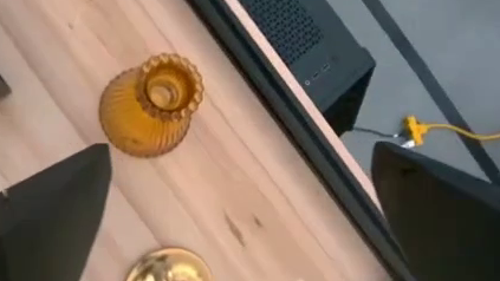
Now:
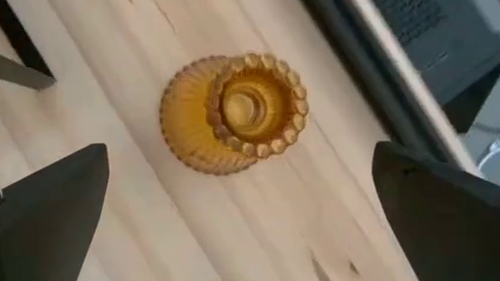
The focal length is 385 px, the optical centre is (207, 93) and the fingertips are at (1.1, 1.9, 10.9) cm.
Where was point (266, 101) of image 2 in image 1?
[177, 88]
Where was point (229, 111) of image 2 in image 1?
[153, 99]
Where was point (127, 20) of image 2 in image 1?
[68, 42]
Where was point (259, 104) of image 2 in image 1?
[172, 91]
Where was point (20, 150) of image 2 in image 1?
out of view
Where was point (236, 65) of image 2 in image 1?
[154, 60]
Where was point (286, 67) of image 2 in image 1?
[187, 62]
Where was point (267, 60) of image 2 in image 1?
[174, 57]
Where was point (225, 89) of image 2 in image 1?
[147, 78]
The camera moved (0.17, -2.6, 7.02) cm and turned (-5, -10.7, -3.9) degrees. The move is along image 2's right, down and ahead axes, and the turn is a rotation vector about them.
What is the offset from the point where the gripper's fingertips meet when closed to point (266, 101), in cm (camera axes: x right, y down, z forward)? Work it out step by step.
Match in image 1: (177, 88)
Lens distortion: small
Without the rotation = (177, 88) rotated by (5, 10.7, 3.9) degrees = (251, 55)
Shift in y = 55 - 101 = -46 px
Pixels from centre = 55 - 93 = -38 px
Depth = (focal length * move down - pixels from centre * move ahead) / shift = (385 * (-2.6) - (-38) * 7.02) / (-46) = (-1001 - (-266.76)) / (-46) = -734.24 / (-46) = 16.0 cm
Right of the camera = (x - centre x) * depth / focal length = (266 - 207) * 16.0 / 385 = 2.5 cm
Down from the camera = (y - centre y) * depth / focal length = (101 - 93) * 16.0 / 385 = 0.3 cm
From the fingertips = (right, down, depth) - fingertips = (2.5, 0.3, 16.0) - (1.1, 1.9, 10.9) = (1.4, -1.6, 5.1) cm
Between the fingers? no
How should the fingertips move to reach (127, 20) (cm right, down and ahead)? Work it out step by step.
Match in image 1: (68, 42)
Lens distortion: small
Without the rotation = (68, 42) rotated by (5, 10.7, 3.9) degrees = (148, 4)
Shift in x = 148 - 127 = 21 px
Pixels from centre = 148 - 207 = -59 px
Depth = (focal length * move right - pixels from centre * move ahead) / shift = (385 * 0.17 - (-59) * 7.02) / 21 = (65.45 - (-414.18)) / 21 = 479.63 / 21 = 22.8 cm
Right of the camera = (x - centre x) * depth / focal length = (127 - 207) * 22.8 / 385 = -4.7 cm
Down from the camera = (y - centre y) * depth / focal length = (20 - 93) * 22.8 / 385 = -4.3 cm
From the fingertips = (right, down, depth) - fingertips = (-4.7, -4.3, 22.8) - (1.1, 1.9, 10.9) = (-5.8, -6.2, 11.9) cm
Between the fingers? no
